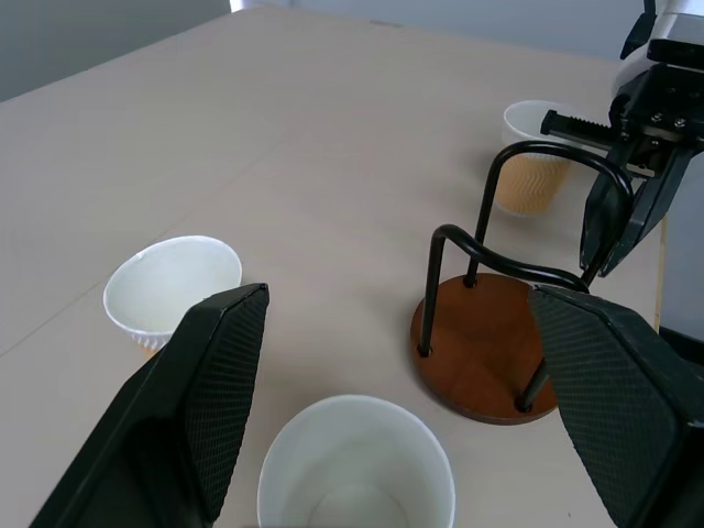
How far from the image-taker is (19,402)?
0.280 metres

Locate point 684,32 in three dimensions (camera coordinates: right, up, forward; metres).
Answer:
(0.188, 0.132, 0.242)

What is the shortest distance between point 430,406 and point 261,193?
0.267 metres

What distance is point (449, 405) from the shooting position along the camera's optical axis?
272mm

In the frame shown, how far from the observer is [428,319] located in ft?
0.873

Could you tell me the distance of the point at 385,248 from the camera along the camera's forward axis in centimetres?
37.4

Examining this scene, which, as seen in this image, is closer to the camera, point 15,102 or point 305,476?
point 305,476

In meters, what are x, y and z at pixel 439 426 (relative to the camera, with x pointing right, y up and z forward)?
(0.054, -0.099, 0.266)

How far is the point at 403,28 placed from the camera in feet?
2.572

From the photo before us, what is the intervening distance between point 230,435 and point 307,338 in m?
0.238

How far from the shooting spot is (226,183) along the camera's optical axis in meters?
0.446

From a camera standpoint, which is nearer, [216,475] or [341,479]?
[216,475]

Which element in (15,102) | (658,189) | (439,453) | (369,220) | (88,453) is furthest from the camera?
(15,102)

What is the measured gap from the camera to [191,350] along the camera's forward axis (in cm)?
6.8

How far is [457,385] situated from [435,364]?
0.019 metres

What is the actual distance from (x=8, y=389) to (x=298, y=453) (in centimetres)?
22.4

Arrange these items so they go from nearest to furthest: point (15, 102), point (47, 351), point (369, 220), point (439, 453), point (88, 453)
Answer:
point (88, 453) < point (439, 453) < point (47, 351) < point (369, 220) < point (15, 102)

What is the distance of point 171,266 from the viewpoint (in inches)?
10.77

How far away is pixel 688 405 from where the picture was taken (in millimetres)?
58

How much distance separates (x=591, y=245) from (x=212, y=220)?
0.314m

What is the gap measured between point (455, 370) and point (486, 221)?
0.100 m

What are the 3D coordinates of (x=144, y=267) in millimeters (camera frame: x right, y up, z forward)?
(-126, -1, 263)

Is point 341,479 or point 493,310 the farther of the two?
point 493,310
